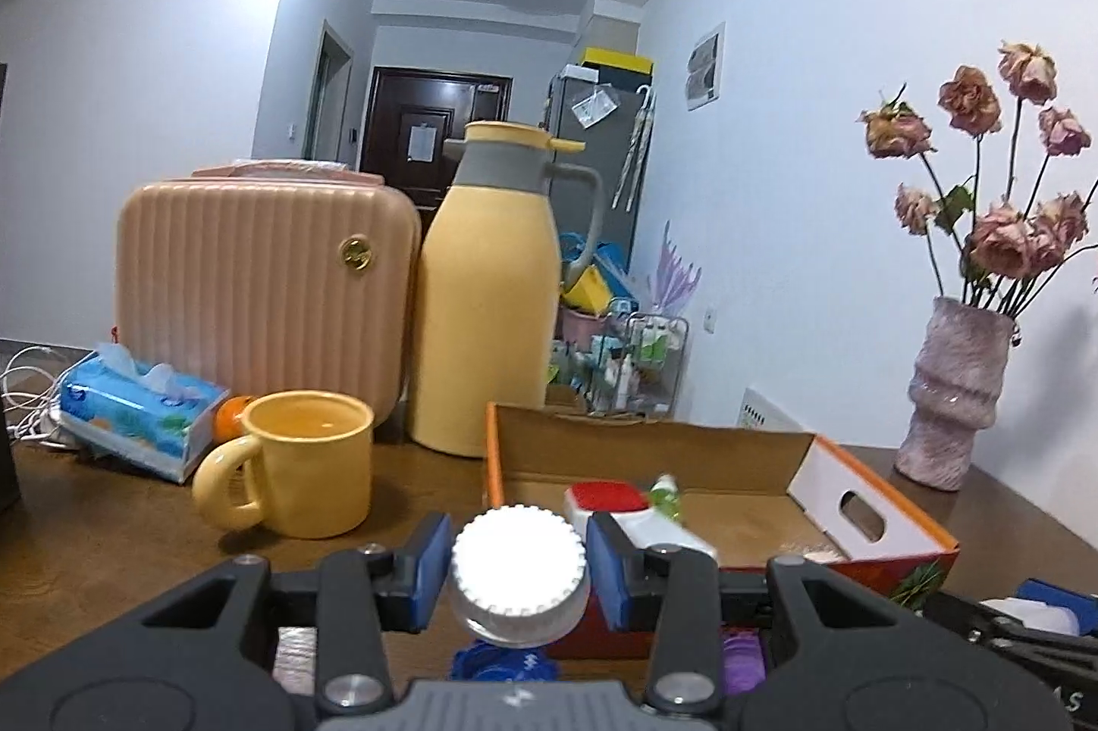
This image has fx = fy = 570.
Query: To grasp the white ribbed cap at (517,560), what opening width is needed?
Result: 3.2 centimetres
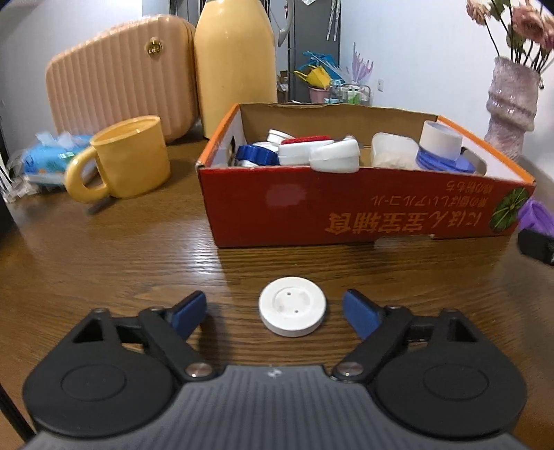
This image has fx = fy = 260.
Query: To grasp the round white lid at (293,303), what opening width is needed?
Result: 4.1 centimetres
